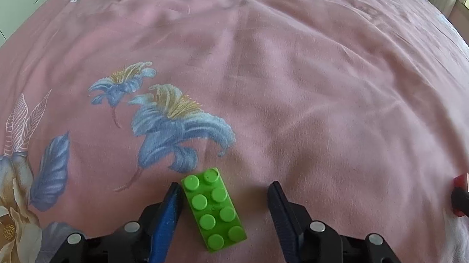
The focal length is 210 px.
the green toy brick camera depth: 9.6 centimeters
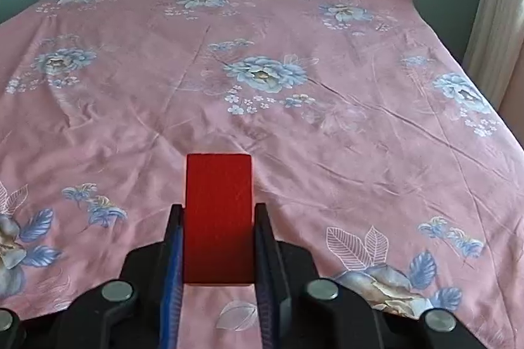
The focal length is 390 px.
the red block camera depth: 11.2 centimeters
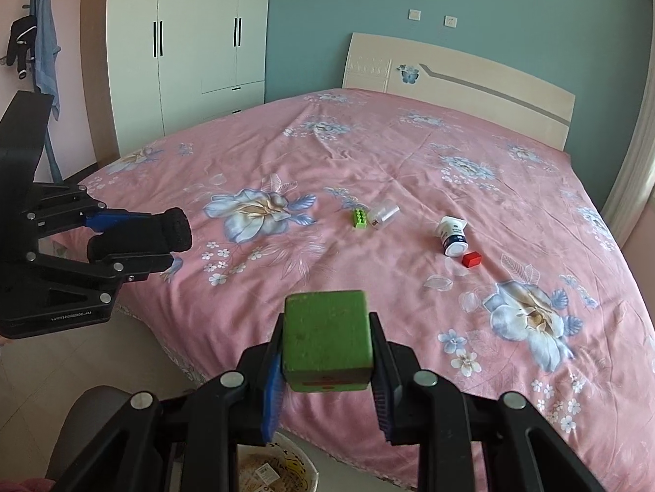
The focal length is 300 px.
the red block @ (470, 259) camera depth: 55.0 centimeters
